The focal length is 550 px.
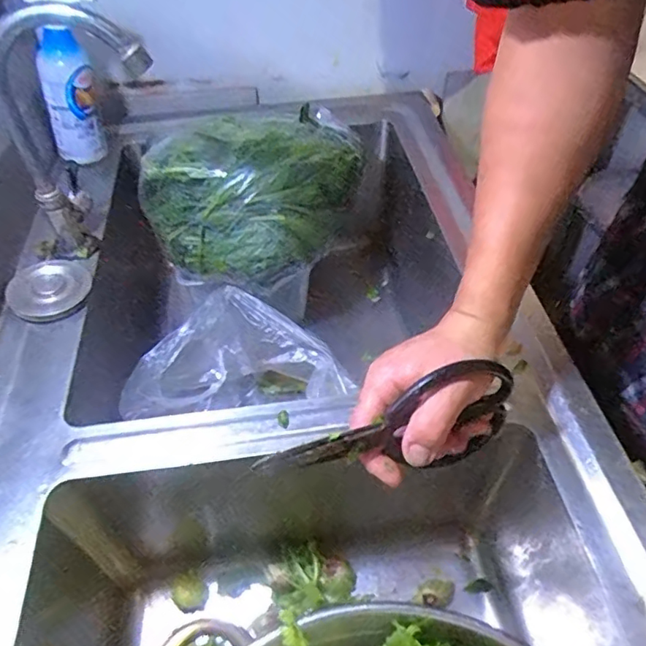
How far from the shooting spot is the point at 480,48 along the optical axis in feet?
2.554

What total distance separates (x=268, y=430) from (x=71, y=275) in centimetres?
30.6

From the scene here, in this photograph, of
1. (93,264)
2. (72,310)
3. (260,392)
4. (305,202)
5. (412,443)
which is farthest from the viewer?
(260,392)

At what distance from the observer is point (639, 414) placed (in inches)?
22.04

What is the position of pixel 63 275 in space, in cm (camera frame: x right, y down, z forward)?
(-28.8, -5.3, 61.1)

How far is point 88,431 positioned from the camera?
1.596 feet

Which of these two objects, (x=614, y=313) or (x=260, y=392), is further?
(x=260, y=392)

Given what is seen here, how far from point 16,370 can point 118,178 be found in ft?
1.146

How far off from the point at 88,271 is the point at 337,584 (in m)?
0.457

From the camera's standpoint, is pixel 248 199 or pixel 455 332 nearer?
pixel 455 332

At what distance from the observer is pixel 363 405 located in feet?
1.440

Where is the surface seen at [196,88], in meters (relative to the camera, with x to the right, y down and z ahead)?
(-0.204, -0.380, 0.893)

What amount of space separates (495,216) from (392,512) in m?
0.390

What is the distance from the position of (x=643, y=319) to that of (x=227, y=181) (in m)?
0.501

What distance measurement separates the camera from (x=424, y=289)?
3.267ft

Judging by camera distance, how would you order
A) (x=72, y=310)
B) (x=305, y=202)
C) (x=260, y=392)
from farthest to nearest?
1. (x=260, y=392)
2. (x=305, y=202)
3. (x=72, y=310)

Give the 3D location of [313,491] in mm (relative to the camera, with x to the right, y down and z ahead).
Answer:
(-11, 200, 655)

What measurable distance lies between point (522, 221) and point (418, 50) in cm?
60.9

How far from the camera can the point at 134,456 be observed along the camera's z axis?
47.0 cm

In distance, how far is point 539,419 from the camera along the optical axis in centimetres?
49.6

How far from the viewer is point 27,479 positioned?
46.2cm

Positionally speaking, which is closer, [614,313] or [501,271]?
[501,271]

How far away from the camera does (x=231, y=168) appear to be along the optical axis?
0.694m
